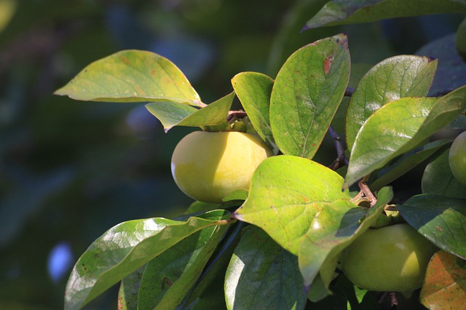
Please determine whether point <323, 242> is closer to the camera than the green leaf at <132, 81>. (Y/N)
Y
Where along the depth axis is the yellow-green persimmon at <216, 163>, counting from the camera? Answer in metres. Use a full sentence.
Seen from the camera, the yellow-green persimmon at <216, 163> lies at a depth of 0.567 m.
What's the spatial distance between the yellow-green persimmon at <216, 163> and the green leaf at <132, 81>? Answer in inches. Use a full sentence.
The green leaf at <132, 81> lies at a distance from the yellow-green persimmon at <216, 163> of about 3.7 in.
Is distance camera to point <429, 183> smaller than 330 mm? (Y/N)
N
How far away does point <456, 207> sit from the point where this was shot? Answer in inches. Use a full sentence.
Point <456, 207> appears at a camera distance of 20.9 in.
